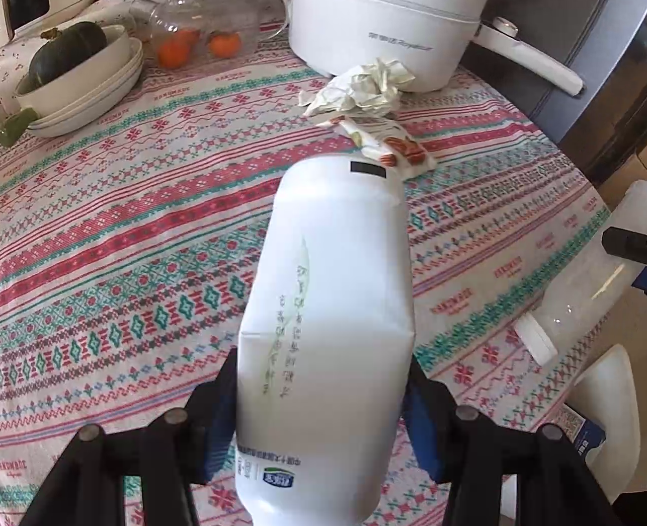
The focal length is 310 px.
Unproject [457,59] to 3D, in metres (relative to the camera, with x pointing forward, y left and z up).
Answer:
(0.309, -0.172, 0.264)

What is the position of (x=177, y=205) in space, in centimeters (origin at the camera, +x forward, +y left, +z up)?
(21.4, 11.1, 4.5)

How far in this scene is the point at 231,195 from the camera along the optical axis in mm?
225

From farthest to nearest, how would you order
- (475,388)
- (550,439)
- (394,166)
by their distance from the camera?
(394,166) > (475,388) > (550,439)

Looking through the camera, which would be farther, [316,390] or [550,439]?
[316,390]

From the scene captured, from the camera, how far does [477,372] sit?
189mm

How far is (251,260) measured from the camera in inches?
7.98

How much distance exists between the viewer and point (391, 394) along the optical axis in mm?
85

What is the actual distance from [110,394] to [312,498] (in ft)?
0.489

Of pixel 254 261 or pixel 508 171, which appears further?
pixel 508 171

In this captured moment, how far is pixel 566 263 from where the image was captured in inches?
9.73

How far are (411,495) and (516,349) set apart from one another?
134mm

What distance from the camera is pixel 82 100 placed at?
22.8cm

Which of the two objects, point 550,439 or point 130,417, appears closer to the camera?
point 550,439

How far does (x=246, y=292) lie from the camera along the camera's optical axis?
0.192 meters

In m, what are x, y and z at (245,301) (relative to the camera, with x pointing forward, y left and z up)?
(0.189, 0.049, -0.024)

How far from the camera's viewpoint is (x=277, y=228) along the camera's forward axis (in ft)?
0.365

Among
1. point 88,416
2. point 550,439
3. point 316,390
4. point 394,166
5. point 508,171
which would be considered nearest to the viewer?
point 550,439

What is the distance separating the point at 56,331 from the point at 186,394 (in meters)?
0.113

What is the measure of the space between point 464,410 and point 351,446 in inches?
1.33

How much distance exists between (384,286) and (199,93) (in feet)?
1.009

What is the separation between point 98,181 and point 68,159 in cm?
6.9

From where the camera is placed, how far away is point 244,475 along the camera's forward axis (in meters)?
0.075
